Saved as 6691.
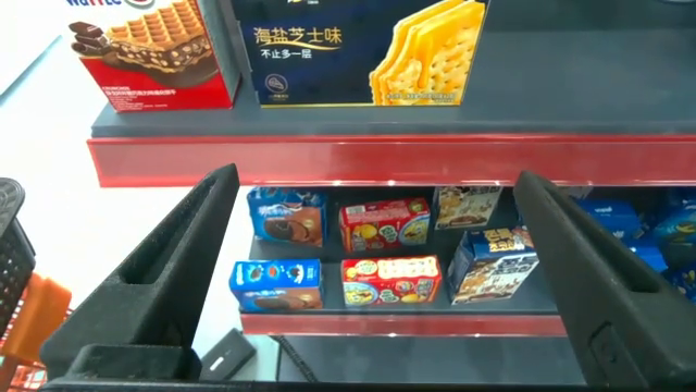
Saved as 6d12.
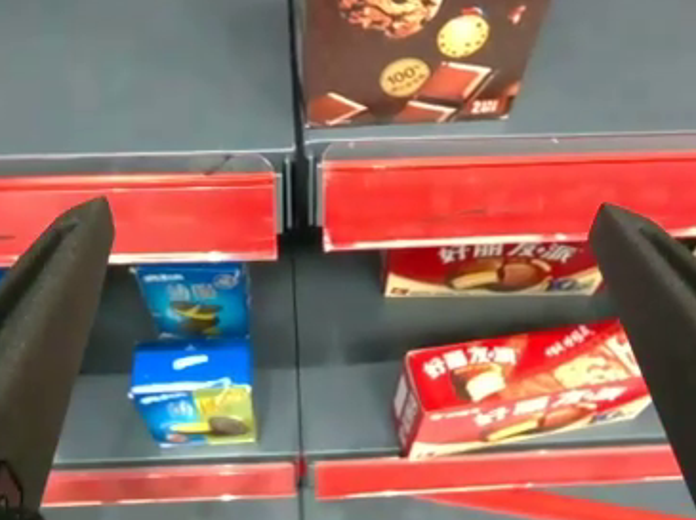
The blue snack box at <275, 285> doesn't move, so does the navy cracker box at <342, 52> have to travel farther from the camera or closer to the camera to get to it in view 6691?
farther
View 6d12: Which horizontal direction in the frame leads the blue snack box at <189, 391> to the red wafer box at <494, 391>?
right
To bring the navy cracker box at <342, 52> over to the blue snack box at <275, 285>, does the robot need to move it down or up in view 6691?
down
